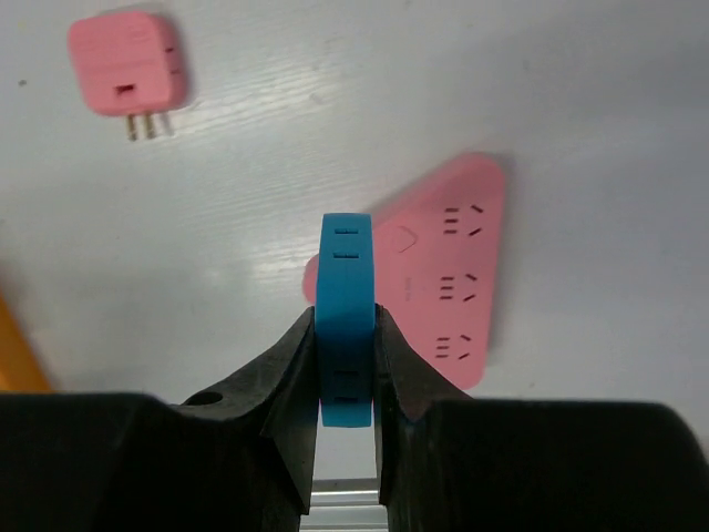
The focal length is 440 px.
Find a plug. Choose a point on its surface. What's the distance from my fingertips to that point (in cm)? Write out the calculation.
Where the fingertips would meet: at (347, 318), depth ≈ 14.9 cm
Plug: at (126, 58), depth ≈ 26.5 cm
Forward = object depth − fingertip depth = 26.5 − 14.9 = 11.6 cm
Right of the fingertips ≈ -14.0 cm
Down from the fingertips ≈ -14.5 cm
Distance = √(forward² + right² + down²) = √(11.6² + (-14.0)² + (-14.5)²) = 23.3 cm
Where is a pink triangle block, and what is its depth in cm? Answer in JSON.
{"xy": [437, 235], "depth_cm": 25.1}
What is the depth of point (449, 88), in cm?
25.4
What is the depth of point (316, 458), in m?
0.070
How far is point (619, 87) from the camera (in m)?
0.239
